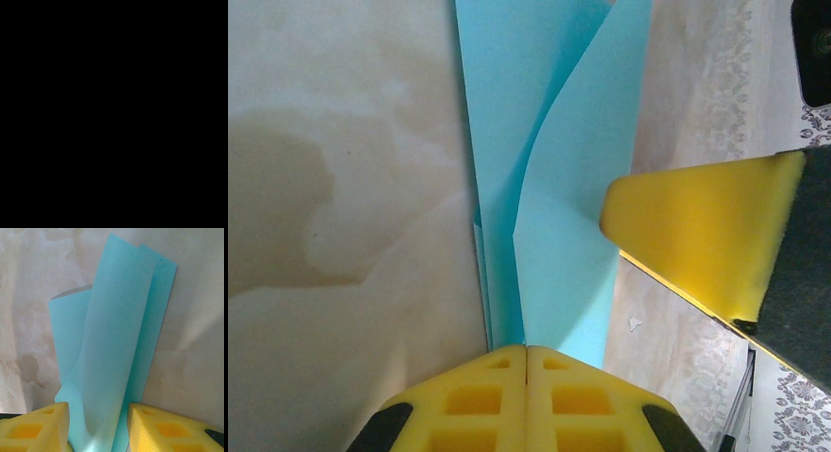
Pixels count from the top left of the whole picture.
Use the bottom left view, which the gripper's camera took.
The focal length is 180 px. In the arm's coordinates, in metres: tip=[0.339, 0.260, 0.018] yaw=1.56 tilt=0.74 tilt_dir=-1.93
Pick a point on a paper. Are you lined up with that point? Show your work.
Paper: pixel (114, 344)
Going straight down, the gripper lands at: (101, 411)
Error right in the image ≈ 0.010 m
Error up in the image ≈ 0.036 m
Image right, in the arm's axes = (cos(yaw), sin(yaw)) = (cos(1.56), sin(1.56)) = (0.011, 1.000)
Image up, in the arm's axes = (-sin(yaw), cos(yaw)) = (-1.000, 0.011)
Move = error right * image right + error up * image up = 0.010 * (0.011, 1.000) + 0.036 * (-1.000, 0.011) = (-0.036, 0.010) m
New position = tip + move = (0.339, 0.260) + (-0.036, 0.010) = (0.303, 0.270) m
Length of the move = sqrt((-0.036)^2 + 0.010^2) = 0.037 m
Lined up (within 0.02 m)? 0.037 >= 0.02, so no
